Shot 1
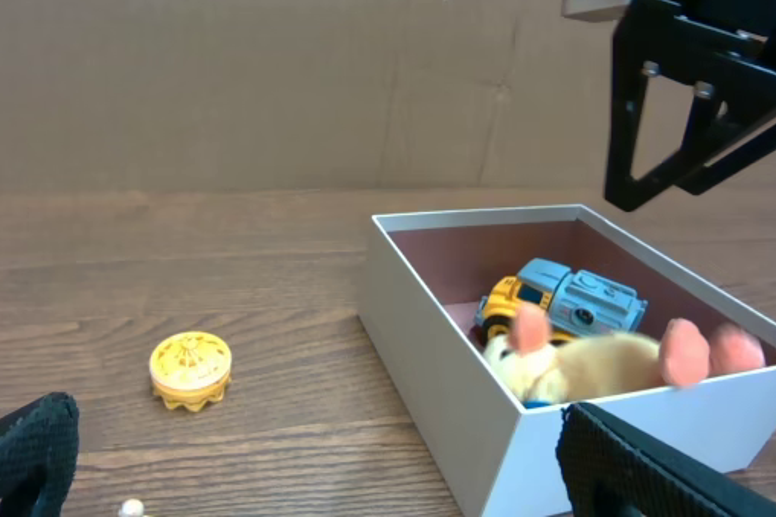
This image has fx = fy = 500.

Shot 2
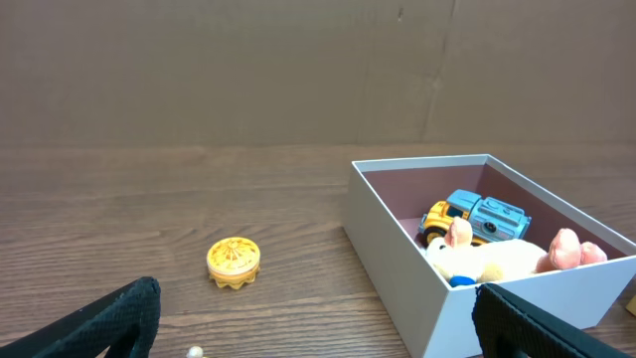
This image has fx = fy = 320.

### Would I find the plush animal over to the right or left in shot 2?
Right.

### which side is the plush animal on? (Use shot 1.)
Right.

